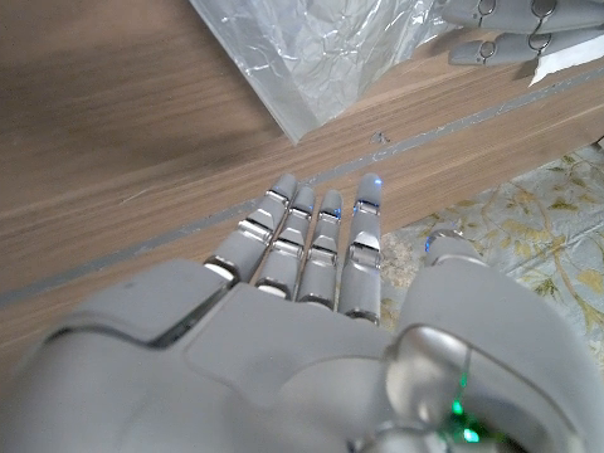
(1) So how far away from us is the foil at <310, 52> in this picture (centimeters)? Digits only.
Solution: 16.5
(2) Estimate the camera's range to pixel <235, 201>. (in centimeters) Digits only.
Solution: 28.8
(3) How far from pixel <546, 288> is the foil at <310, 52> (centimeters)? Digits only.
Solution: 51.4
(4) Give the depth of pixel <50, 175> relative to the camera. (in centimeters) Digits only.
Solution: 20.1
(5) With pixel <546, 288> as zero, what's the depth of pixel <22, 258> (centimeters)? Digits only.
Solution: -16.4
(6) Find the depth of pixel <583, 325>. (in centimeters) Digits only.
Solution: 37.8
